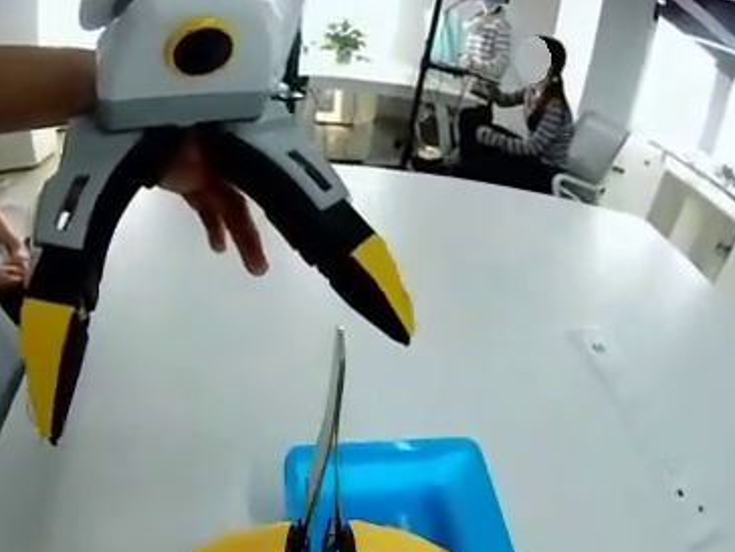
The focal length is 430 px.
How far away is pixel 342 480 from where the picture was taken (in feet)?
0.800

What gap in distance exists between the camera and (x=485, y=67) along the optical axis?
1.870m

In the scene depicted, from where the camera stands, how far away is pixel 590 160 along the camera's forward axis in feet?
6.662

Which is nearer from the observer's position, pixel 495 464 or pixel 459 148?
pixel 495 464

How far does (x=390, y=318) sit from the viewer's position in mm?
188

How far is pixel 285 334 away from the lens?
1.244ft

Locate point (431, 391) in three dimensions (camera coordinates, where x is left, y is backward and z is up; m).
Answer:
(-0.055, -0.353, -0.097)

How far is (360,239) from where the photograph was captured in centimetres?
18.9

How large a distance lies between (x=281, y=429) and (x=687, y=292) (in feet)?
2.614

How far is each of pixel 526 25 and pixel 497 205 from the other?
3.969 metres

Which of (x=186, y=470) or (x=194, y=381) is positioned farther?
(x=194, y=381)

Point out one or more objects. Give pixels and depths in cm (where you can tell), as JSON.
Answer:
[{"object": "tweezers", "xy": [326, 425]}, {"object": "container", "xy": [453, 508], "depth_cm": 24.9}]

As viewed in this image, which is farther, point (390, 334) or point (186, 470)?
point (186, 470)

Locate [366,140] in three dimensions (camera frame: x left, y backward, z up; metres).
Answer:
(-0.007, -2.953, 0.970)

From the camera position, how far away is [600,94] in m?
3.507

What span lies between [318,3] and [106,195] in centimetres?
362.1

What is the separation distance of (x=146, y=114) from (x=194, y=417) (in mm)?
223

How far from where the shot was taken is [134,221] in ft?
1.664
